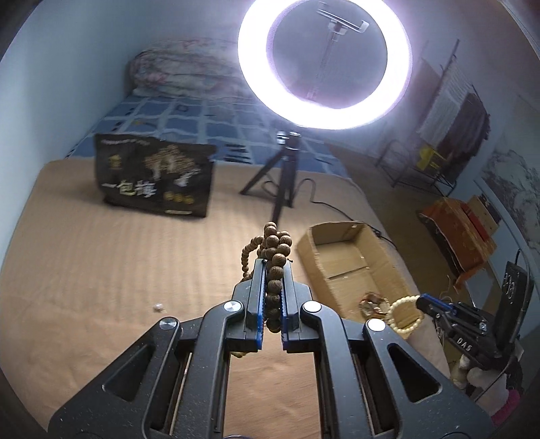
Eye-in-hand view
[request] The surface at x=413, y=247 or the surface at x=360, y=217: which one is farther away from the camera? Tell me briefly.
[reply] I'd go with the surface at x=413, y=247.
[request] In three-dimensional space, how far apart are the surface at x=223, y=291 and the surface at x=413, y=247 (millimeters)? Tell me briefly.
[reply] Around 1312mm, point to point.
[request] Camera distance of the surface at x=198, y=94 (millimeters)? Tell me briefly.
[reply] Around 868mm.
[request] Estimate how far the surface at x=360, y=217 lies from the surface at x=287, y=362 in the physical scene. (Unit: millimeters) Tell me briefly.
[reply] Roughly 447mm.
[request] Say the depth of the surface at x=287, y=362. (Unit: millimeters) Tell me briefly.
[reply] The surface at x=287, y=362 sits about 246mm away.
[request] Which is farther out, the surface at x=142, y=70 or the surface at x=268, y=77? Tell me briefly.
[reply] The surface at x=142, y=70 is more distant.
